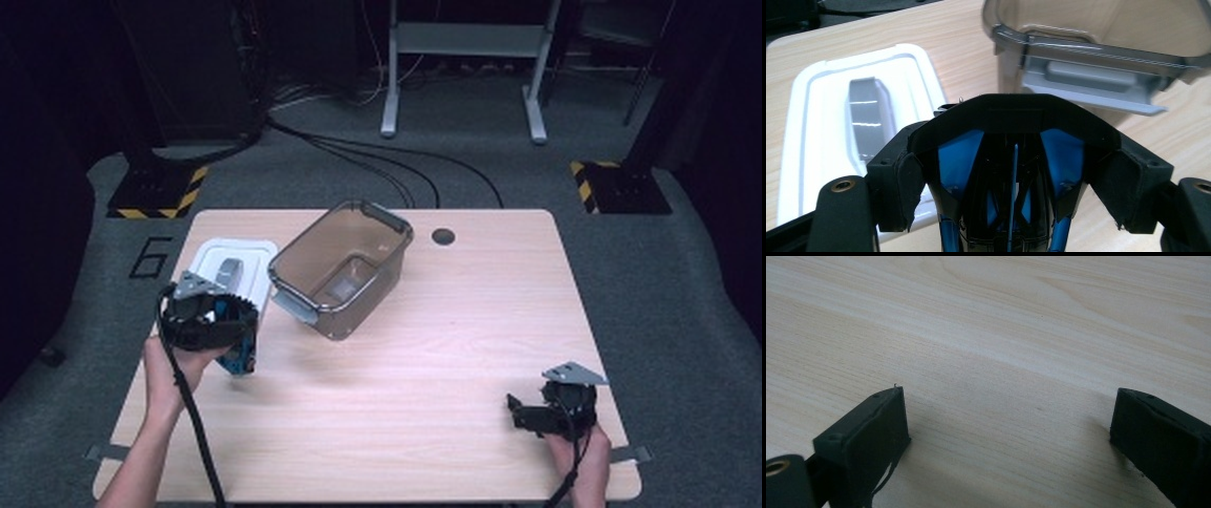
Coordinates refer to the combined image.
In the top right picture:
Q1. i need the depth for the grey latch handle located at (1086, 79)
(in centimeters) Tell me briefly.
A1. From the lens, the grey latch handle located at (1086, 79) is about 14.9cm away.

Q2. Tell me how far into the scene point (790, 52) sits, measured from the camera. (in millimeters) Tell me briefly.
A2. Relative to the camera, point (790, 52) sits at a depth of 323mm.

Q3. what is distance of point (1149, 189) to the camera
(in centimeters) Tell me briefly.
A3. The distance from the camera to point (1149, 189) is 6.7cm.

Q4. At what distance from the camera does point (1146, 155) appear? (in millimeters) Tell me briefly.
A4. Point (1146, 155) lies at roughly 71mm from the camera.

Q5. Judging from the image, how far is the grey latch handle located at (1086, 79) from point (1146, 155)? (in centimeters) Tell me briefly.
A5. The grey latch handle located at (1086, 79) and point (1146, 155) are 8.8cm apart.

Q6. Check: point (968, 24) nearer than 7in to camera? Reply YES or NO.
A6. NO

